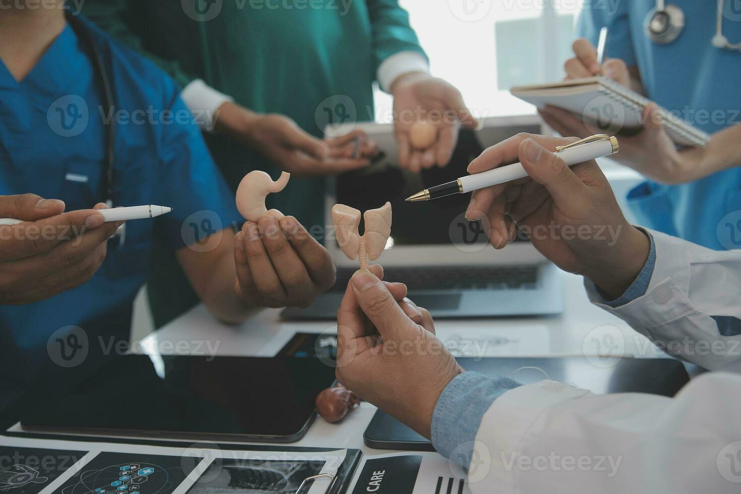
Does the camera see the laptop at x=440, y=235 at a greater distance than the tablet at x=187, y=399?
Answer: yes
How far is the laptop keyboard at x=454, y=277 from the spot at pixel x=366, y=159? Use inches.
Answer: 7.7 in
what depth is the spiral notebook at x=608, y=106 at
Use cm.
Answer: 66.3 cm
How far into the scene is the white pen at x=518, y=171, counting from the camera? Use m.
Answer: 0.503 m
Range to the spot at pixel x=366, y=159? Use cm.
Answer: 89.6 cm
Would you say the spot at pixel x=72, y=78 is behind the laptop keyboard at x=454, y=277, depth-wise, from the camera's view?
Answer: no
